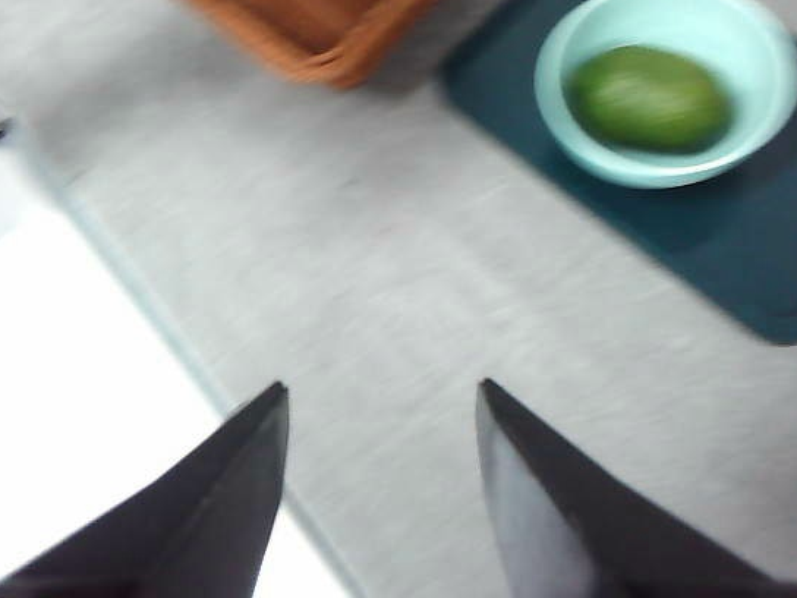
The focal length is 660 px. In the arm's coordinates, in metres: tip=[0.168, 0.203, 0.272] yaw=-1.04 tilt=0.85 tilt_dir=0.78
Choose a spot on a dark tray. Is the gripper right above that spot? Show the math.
Dark tray: at (750, 232)
Going straight down, the gripper lands at: (510, 506)
Gap right in the picture ≈ 0.141 m
Gap up in the picture ≈ 0.138 m
Picture right, in the arm's axes = (cos(yaw), sin(yaw)) = (cos(-1.04), sin(-1.04)) = (0.506, -0.862)
Picture up, in the arm's axes = (-sin(yaw), cos(yaw)) = (0.862, 0.506)
Move = gap right × picture right + gap up × picture up = 0.141 × (0.506, -0.862) + 0.138 × (0.862, 0.506) = (0.190, -0.052) m
New position = tip + move = (0.168, 0.203) + (0.190, -0.052) = (0.358, 0.151) m
Length of the move = √(0.190² + (-0.052)²) = 0.197 m
Lined up (within 0.02 m)? 0.197 ≥ 0.02, so no
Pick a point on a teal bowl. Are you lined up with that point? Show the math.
Teal bowl: at (705, 22)
Going straight down, the gripper lands at: (510, 506)
Gap right in the picture ≈ 0.133 m
Gap up in the picture ≈ 0.248 m
Picture right, in the arm's axes = (cos(yaw), sin(yaw)) = (cos(-1.04), sin(-1.04)) = (0.506, -0.862)
Picture up, in the arm's axes = (-sin(yaw), cos(yaw)) = (0.862, 0.506)
Move = gap right × picture right + gap up × picture up = 0.133 × (0.506, -0.862) + 0.248 × (0.862, 0.506) = (0.281, 0.011) m
New position = tip + move = (0.168, 0.203) + (0.281, 0.011) = (0.449, 0.214) m
Length of the move = √(0.281² + 0.011²) = 0.281 m
Lined up (within 0.02 m)? 0.281 ≥ 0.02, so no
